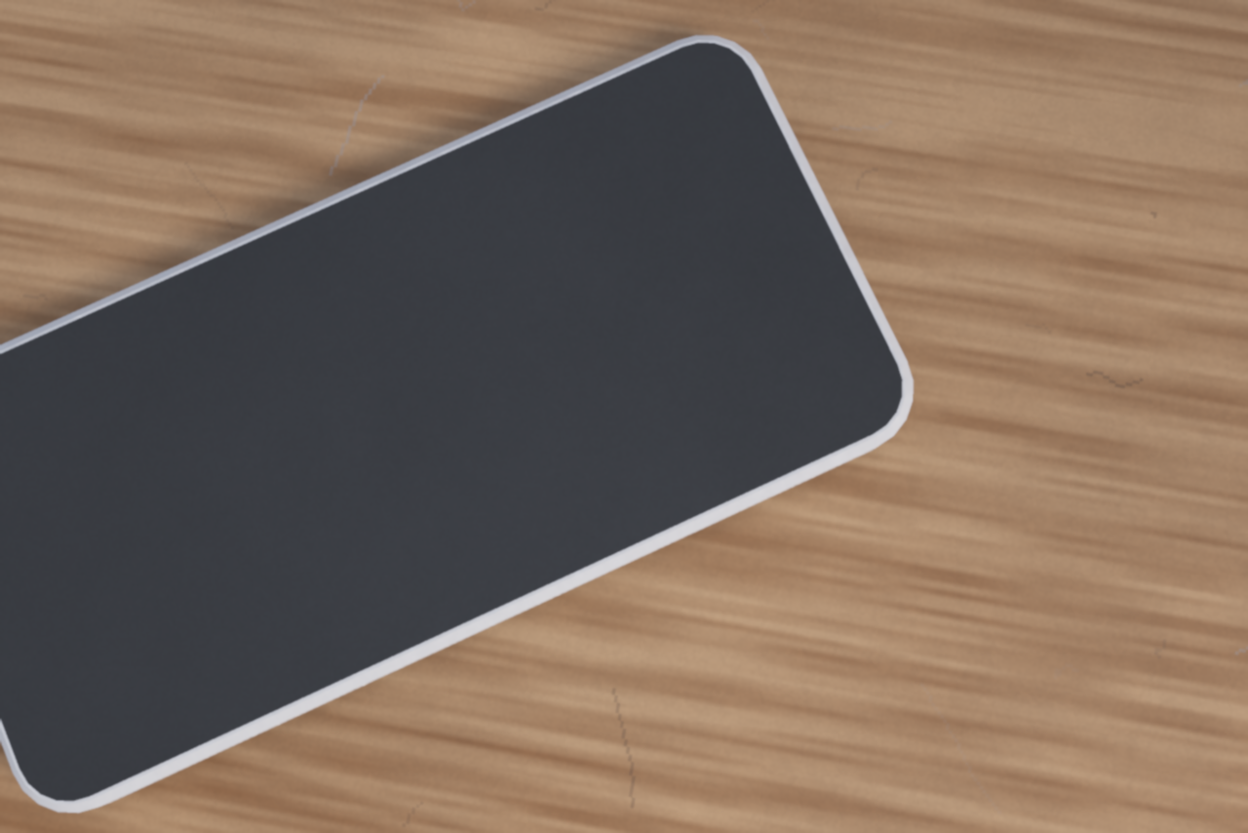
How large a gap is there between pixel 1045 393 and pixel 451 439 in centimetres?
9.8

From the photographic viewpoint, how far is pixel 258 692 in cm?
20.8

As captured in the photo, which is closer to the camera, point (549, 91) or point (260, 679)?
point (260, 679)

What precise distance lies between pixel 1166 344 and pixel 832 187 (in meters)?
0.061

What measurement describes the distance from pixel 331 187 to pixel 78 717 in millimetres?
96

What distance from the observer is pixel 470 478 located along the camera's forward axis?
21.2 centimetres

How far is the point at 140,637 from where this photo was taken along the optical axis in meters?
0.210

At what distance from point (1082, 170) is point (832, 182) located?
0.139ft

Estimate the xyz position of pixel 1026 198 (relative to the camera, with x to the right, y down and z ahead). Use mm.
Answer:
(68, -37, 224)

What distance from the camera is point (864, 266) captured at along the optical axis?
8.79 inches

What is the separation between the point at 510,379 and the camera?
0.214 meters

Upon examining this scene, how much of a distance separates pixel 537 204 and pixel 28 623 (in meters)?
0.106

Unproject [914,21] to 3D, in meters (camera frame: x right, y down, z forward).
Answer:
(0.050, -0.068, 0.229)

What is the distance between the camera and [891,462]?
8.61 inches

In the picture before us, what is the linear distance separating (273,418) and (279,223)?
0.108 ft

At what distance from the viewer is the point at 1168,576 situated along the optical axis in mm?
215

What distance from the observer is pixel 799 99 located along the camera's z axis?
0.228 meters

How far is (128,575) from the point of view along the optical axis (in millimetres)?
212

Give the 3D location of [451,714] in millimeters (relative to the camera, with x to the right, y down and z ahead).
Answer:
(-28, 49, 215)
